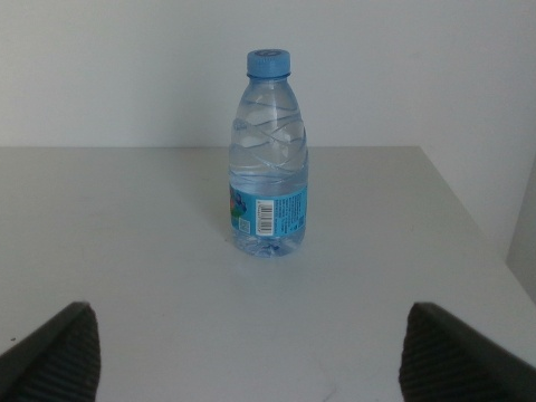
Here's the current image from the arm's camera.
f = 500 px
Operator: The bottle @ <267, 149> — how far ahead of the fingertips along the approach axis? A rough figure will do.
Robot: 0.26 m.
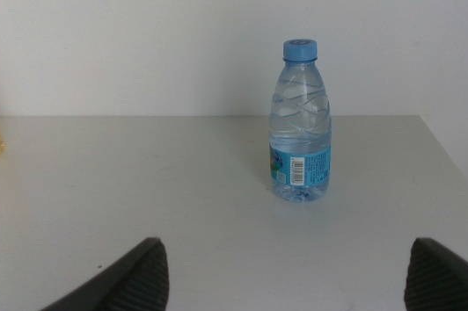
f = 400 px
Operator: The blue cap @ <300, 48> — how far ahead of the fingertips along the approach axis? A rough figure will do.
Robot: 0.26 m.
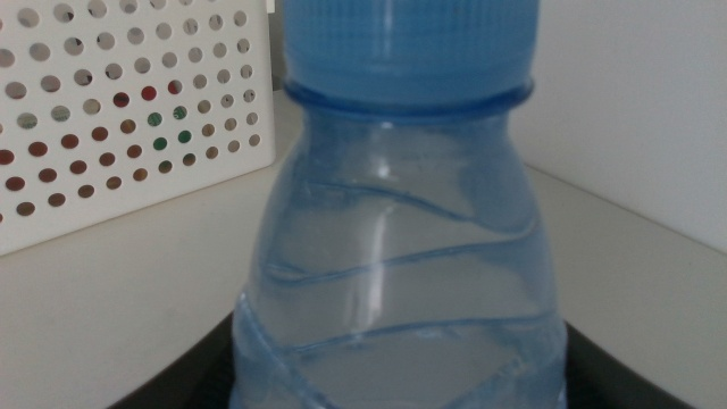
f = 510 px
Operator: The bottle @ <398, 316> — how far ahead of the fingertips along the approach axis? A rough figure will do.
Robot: 0.11 m.
